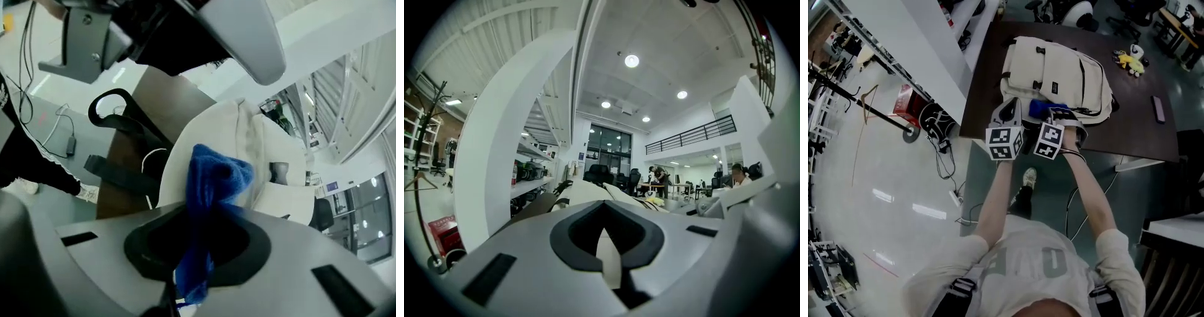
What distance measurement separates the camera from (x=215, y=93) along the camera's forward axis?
0.518 m

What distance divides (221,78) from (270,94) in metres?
0.279

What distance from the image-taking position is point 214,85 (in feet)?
1.771

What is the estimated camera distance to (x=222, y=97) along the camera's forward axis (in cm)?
50.3

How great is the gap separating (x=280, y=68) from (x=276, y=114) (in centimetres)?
123.6

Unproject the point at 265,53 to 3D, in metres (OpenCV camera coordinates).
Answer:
(0.039, -0.059, 0.043)

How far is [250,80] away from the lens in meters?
0.407

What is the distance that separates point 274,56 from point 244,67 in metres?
0.021

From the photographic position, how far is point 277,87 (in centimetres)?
42.4

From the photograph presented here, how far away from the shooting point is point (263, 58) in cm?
4.6

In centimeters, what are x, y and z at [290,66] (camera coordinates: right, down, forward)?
(40.3, -38.7, 30.7)

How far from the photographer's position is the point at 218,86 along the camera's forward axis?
0.512 meters

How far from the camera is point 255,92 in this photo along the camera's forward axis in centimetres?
46.4

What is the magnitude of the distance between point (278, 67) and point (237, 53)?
32mm

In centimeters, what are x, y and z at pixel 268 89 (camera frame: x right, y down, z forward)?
(35.3, -33.4, 44.3)

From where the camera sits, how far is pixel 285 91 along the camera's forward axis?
1021 millimetres
